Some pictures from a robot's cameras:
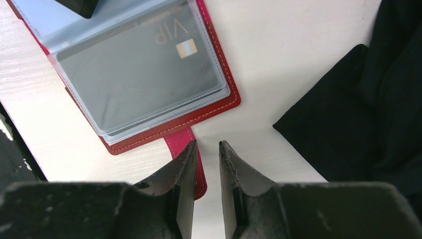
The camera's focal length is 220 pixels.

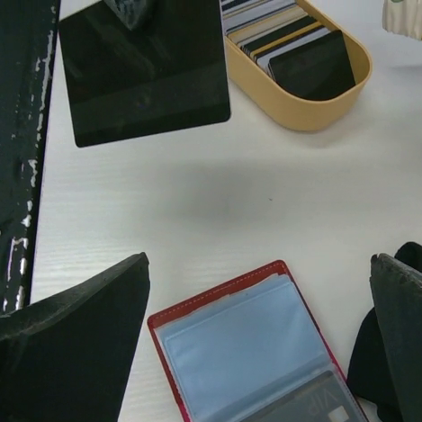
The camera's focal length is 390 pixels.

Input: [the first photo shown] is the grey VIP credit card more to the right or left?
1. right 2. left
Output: 2.
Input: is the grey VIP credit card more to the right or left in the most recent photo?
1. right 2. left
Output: 1.
